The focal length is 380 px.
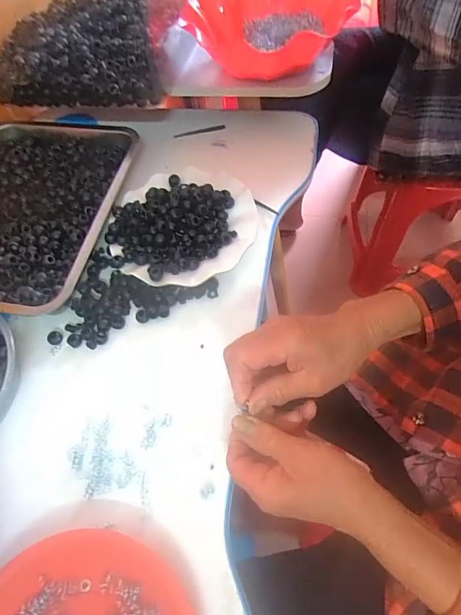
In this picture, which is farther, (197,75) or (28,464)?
(197,75)

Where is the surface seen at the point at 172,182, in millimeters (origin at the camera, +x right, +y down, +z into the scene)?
(-78, -168, 509)

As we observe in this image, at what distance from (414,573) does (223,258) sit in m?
0.337

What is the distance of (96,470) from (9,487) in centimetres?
7.9

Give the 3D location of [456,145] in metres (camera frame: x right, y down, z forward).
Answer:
(0.405, -0.291, 0.681)

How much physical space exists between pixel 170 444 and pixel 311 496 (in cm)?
15.0

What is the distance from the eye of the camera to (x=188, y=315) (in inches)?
17.06

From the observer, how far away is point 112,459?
1.190 ft

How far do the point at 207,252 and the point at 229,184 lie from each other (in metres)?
0.104

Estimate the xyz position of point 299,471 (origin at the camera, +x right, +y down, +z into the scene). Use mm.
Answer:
(51, 121, 279)

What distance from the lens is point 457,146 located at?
68.2 centimetres

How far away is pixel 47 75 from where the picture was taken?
49.0cm

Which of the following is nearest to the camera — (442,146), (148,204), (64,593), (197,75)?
(64,593)

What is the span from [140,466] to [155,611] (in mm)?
110

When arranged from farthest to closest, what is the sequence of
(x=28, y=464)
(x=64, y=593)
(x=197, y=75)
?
(x=197, y=75) > (x=28, y=464) > (x=64, y=593)

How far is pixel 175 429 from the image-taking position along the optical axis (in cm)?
37.1

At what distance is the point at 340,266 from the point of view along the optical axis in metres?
1.263

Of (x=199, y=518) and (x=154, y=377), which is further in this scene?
(x=154, y=377)

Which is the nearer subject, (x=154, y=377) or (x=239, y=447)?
(x=239, y=447)

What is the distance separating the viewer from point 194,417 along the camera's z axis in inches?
14.79

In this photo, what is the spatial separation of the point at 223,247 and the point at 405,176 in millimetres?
531

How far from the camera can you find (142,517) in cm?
33.4

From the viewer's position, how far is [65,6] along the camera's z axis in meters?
0.558
